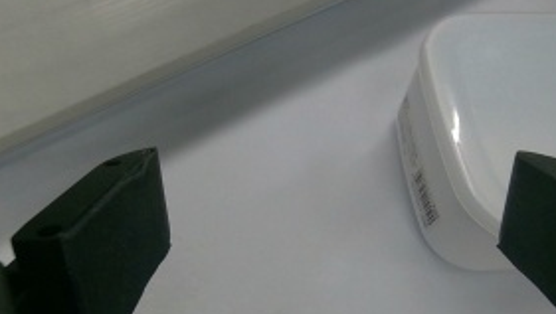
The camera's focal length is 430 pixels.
Seen from the camera, the point at (163, 81) lies at a depth of 0.247 m.
The distance from the camera to the point at (171, 265) is 0.198 m.
In the real scene, the point at (495, 303) and the point at (171, 265) are separated by 0.155 m, point to point.
A straight line from the point at (163, 81) to the point at (95, 74) would be 0.034 m long.
The distance between the lens and the point at (467, 277) is 0.201 m.
